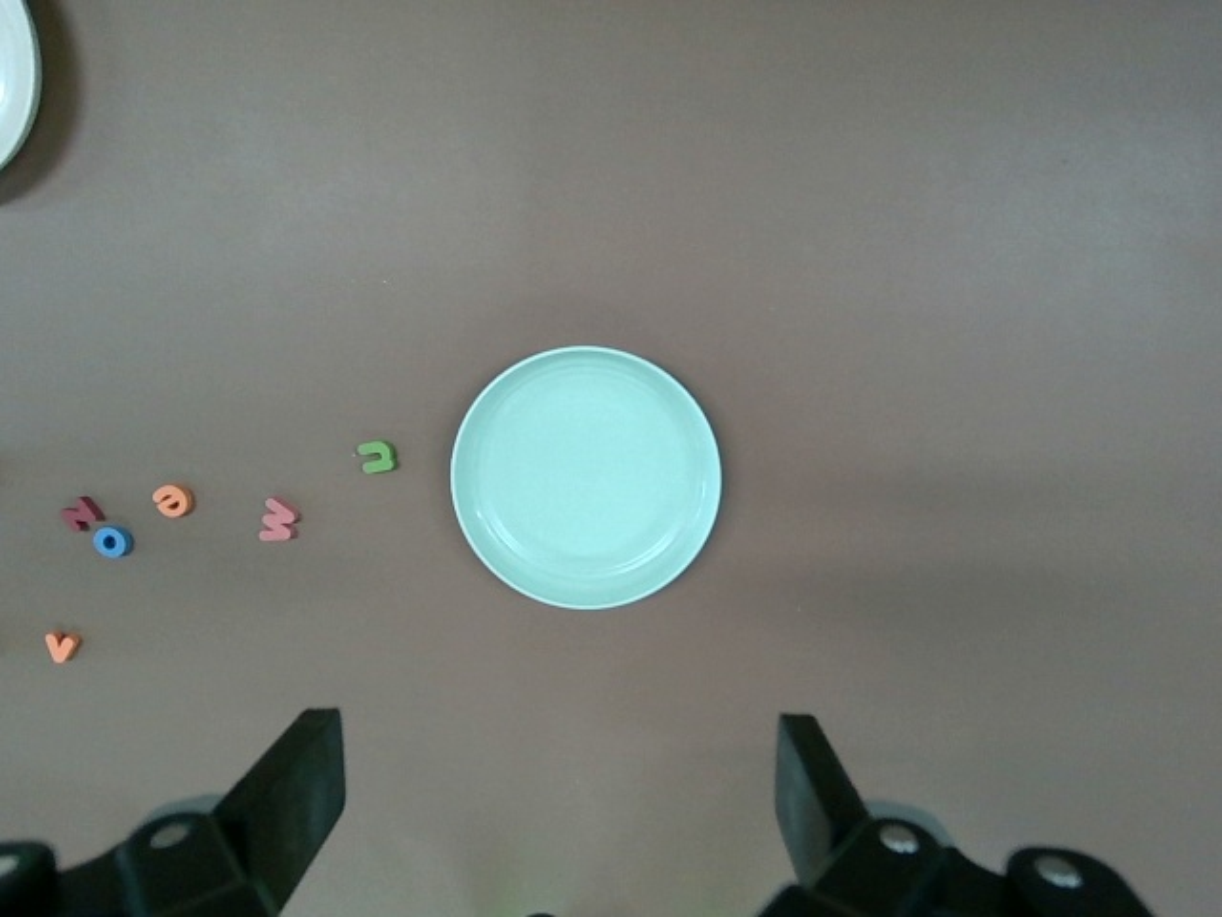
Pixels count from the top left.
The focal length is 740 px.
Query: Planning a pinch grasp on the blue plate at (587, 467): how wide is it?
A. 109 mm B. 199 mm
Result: B. 199 mm
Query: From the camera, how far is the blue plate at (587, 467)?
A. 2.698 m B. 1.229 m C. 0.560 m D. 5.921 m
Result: C. 0.560 m
